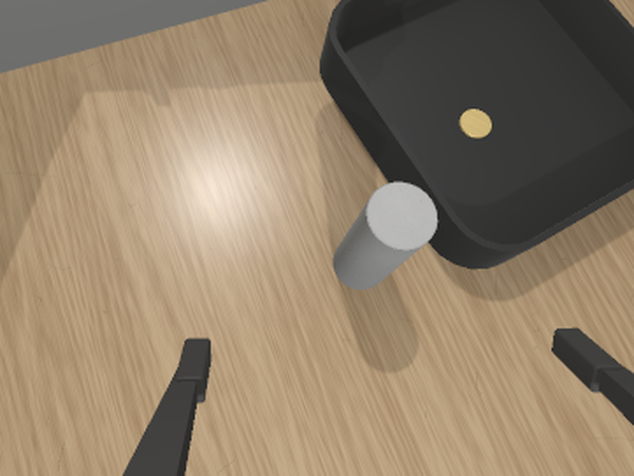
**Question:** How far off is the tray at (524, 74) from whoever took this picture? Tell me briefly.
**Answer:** Along the camera's viewing axis, the tray at (524, 74) is 0.36 m out.

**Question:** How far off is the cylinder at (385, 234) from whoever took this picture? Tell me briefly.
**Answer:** Along the camera's viewing axis, the cylinder at (385, 234) is 0.23 m out.

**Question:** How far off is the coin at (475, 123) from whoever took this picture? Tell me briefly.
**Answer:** Along the camera's viewing axis, the coin at (475, 123) is 0.34 m out.

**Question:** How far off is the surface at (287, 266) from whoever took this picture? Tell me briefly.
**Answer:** Along the camera's viewing axis, the surface at (287, 266) is 0.30 m out.

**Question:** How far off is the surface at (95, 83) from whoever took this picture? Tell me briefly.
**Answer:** Along the camera's viewing axis, the surface at (95, 83) is 0.32 m out.

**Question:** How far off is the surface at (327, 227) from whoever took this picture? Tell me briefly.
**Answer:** Along the camera's viewing axis, the surface at (327, 227) is 0.31 m out.

